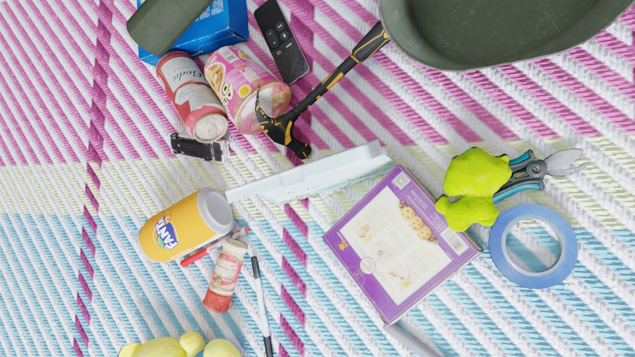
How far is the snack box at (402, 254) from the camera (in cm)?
57.7
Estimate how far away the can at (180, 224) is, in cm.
71.0
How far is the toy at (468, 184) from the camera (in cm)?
52.4
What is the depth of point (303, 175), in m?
0.561
